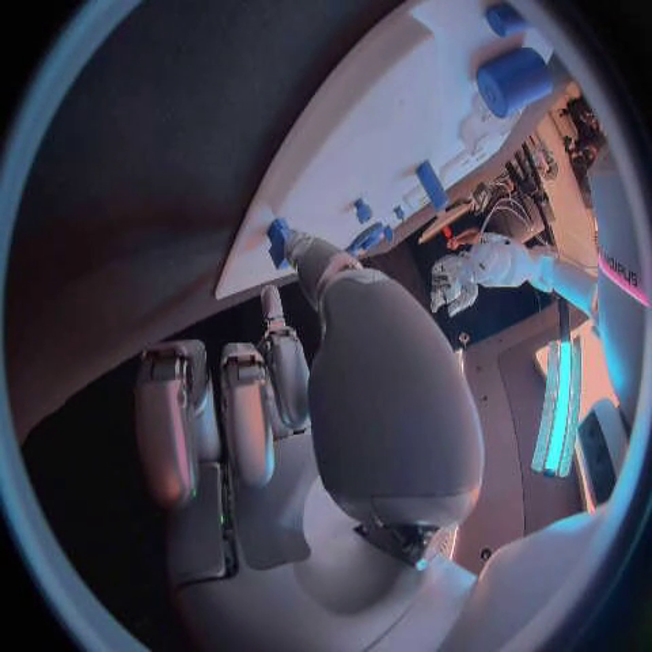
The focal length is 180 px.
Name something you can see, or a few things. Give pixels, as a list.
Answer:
- peg (277,243)

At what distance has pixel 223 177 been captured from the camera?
0.242 ft

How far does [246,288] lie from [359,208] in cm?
14.2

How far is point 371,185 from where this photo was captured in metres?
0.126

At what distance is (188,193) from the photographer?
0.067 m

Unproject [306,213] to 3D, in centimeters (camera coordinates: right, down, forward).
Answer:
(-1.1, -6.2, 11.8)

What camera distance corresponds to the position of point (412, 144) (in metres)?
0.096

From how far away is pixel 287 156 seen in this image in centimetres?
7.7

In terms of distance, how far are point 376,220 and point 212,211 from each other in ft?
0.807

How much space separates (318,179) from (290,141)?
0.025m

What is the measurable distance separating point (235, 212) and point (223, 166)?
0.107 feet

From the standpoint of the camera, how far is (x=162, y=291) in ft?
0.362

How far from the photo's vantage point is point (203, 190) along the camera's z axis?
0.236ft

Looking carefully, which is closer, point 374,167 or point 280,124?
point 280,124

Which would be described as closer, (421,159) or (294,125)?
(294,125)

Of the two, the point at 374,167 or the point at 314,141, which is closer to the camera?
the point at 314,141

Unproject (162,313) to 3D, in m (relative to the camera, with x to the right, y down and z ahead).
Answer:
(-0.150, -0.010, 0.133)

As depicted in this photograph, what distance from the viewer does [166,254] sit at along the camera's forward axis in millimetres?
87
